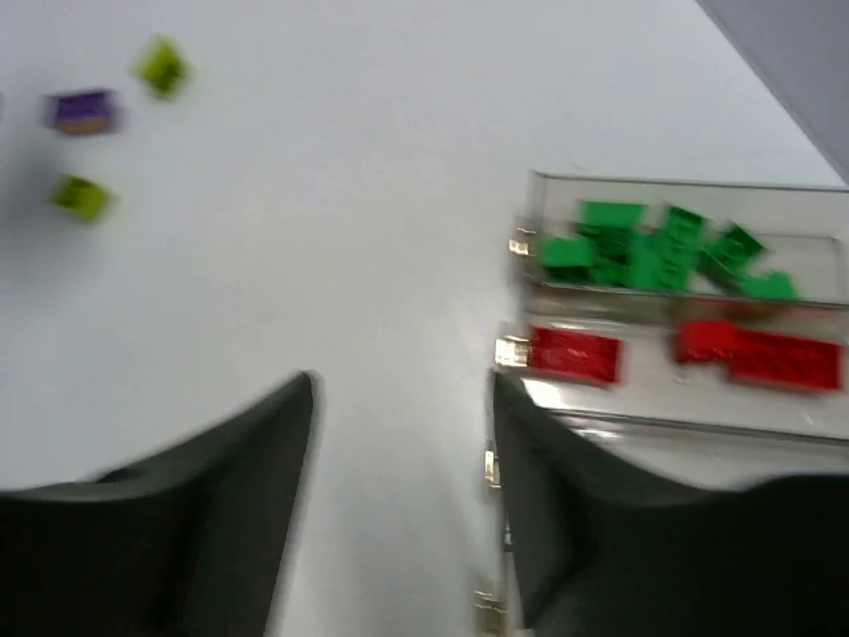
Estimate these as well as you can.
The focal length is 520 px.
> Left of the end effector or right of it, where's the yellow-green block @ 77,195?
left
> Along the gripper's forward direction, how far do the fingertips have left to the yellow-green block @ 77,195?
289 mm
